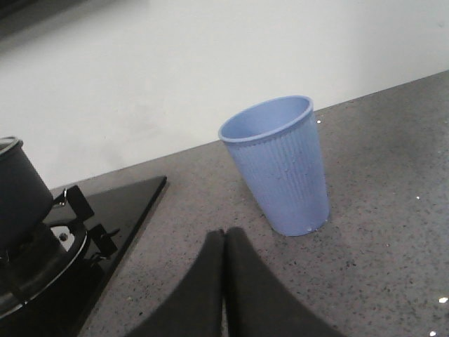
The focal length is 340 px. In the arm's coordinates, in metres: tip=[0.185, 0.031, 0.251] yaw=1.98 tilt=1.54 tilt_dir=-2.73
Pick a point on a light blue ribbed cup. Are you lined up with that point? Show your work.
Light blue ribbed cup: at (271, 140)
Where the gripper would land if lowered straight down: below the image
Offset right in the image ≈ 0.029 m
Offset up in the image ≈ 0.141 m
Image right, in the arm's axes = (cos(yaw), sin(yaw)) = (cos(1.98), sin(1.98)) = (-0.398, 0.917)
Image up, in the arm's axes = (-sin(yaw), cos(yaw)) = (-0.917, -0.398)
Move = offset right · image right + offset up · image up = 0.029 · (-0.398, 0.917) + 0.141 · (-0.917, -0.398) = (-0.141, -0.030) m
Goal = tip + move = (0.185, 0.031) + (-0.141, -0.030) = (0.044, 0.001) m
Distance to move = √((-0.141)² + (-0.030)²) = 0.144 m
Lined up (within 0.02 m)? 0.144 ≥ 0.02, so no
